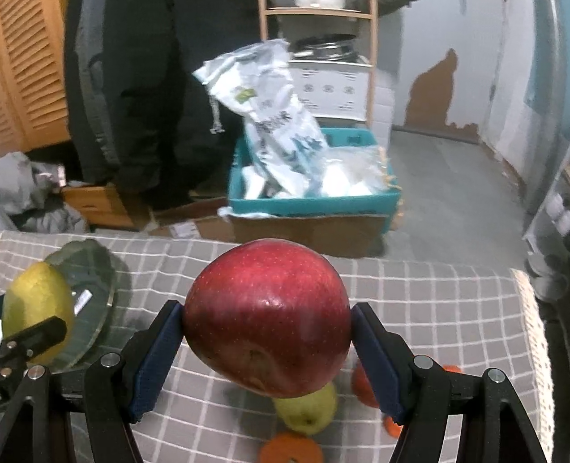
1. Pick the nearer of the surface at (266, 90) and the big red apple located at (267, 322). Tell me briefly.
The big red apple located at (267, 322).
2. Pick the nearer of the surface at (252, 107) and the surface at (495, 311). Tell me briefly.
The surface at (495, 311).
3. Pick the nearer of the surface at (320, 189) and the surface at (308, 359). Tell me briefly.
The surface at (308, 359).
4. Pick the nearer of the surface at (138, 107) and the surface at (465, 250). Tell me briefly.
The surface at (138, 107).
